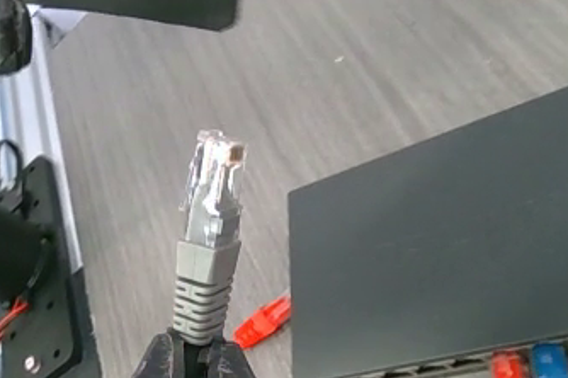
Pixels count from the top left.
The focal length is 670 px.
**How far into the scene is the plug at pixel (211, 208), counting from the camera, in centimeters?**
roughly 13.6cm

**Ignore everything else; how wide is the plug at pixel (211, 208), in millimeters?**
roughly 12mm

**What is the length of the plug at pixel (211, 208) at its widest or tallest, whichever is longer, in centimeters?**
roughly 4.3cm

